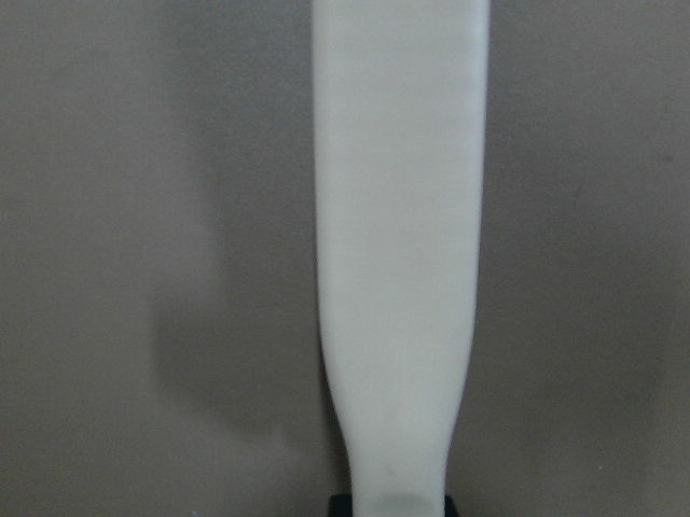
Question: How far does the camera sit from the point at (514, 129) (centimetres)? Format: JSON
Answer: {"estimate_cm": 17.1}

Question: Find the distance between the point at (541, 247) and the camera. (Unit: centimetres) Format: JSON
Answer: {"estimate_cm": 17.4}

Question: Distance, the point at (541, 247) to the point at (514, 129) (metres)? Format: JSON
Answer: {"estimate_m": 0.042}

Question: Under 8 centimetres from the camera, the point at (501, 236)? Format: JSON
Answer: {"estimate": false}

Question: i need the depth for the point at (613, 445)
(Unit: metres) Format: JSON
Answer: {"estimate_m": 0.178}

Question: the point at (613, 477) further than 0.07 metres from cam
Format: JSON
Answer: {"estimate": true}

